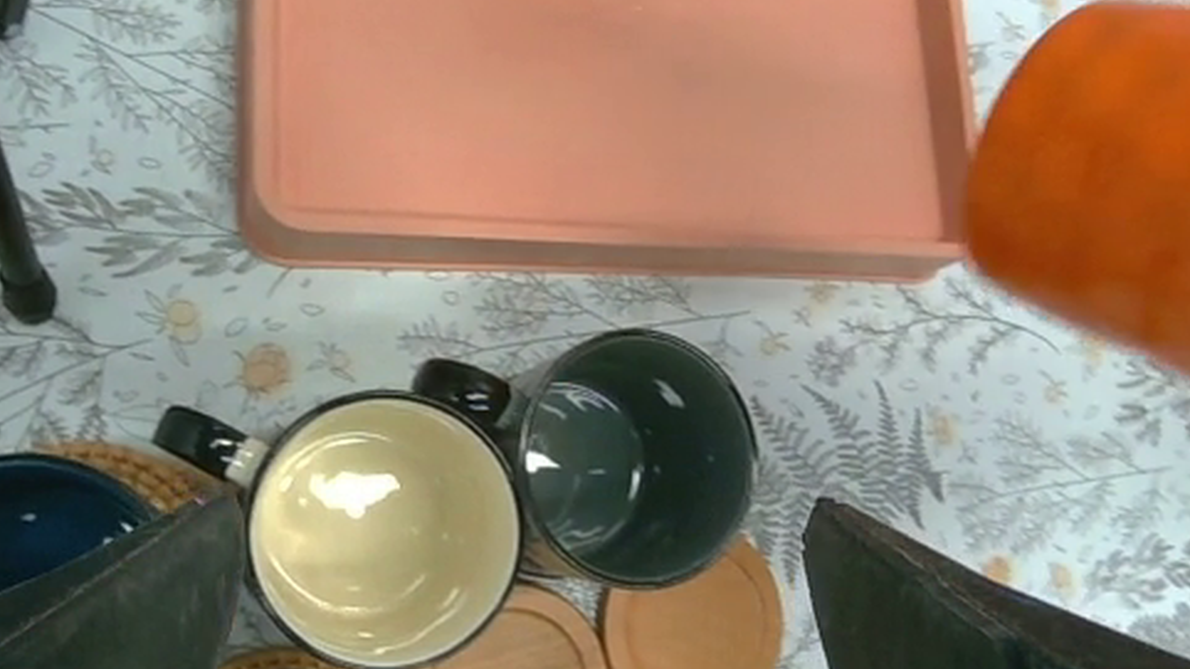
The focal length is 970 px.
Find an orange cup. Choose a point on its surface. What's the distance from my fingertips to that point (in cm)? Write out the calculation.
Where the fingertips would meet: pixel (524, 521), depth ~ 14.9 cm
Orange cup: pixel (1154, 196), depth ~ 21.6 cm
Forward = object depth - fingertip depth = 21.6 - 14.9 = 6.7 cm
Right of the fingertips ~ 14.1 cm
Down from the fingertips ~ -6.5 cm
Straight-line distance = sqrt(forward**2 + right**2 + down**2) = sqrt(6.7**2 + 14.1**2 + (-6.5)**2) = 16.9 cm
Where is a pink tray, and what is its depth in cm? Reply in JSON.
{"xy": [754, 109], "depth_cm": 45.8}
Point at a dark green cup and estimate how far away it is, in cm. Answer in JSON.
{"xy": [628, 438], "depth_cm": 41.8}
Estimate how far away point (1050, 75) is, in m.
0.236
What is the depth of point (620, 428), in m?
0.417
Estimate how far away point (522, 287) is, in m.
0.428
